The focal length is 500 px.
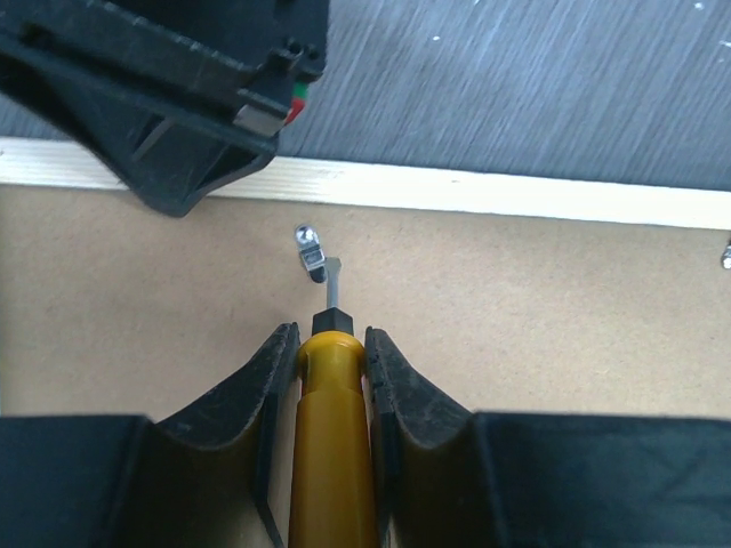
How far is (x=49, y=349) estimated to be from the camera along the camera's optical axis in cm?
18.2

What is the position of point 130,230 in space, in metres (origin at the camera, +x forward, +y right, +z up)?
(0.179, -0.088, 0.016)

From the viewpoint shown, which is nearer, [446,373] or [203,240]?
[203,240]

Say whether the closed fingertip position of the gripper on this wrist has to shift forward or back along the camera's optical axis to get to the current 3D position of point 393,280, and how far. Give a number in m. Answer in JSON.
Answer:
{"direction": "forward", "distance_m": 0.048}

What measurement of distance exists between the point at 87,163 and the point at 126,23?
11.1cm

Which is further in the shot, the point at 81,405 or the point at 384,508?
the point at 81,405

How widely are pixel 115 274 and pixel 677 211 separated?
224 mm

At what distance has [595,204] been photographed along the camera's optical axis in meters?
0.201

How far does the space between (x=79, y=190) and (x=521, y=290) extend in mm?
175

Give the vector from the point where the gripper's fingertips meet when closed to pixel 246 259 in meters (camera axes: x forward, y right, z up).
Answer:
(0.039, -0.035, 0.024)

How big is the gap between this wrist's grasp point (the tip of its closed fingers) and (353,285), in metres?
0.049

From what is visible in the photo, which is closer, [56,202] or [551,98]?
[56,202]

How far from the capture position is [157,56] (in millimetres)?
79

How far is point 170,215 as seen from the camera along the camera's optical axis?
17.3 cm

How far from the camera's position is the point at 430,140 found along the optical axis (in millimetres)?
199

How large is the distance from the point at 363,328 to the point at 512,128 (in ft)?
0.329

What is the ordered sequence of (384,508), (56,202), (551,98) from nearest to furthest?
(384,508), (56,202), (551,98)

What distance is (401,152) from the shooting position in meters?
0.198

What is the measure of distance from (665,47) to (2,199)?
0.263 m

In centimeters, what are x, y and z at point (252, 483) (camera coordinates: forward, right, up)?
(6.8, -1.6, -2.9)

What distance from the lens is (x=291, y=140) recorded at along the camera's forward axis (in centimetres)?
19.1

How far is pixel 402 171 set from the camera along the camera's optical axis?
187 mm

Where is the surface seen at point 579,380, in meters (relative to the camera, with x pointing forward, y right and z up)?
(0.215, 0.091, -0.046)

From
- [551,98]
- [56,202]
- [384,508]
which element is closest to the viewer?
[384,508]

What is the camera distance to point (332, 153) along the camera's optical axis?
194 mm

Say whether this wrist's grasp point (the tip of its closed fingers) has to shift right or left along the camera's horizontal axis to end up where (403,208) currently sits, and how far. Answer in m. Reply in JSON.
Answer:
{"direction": "right", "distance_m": 0.026}

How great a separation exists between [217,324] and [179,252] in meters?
0.031
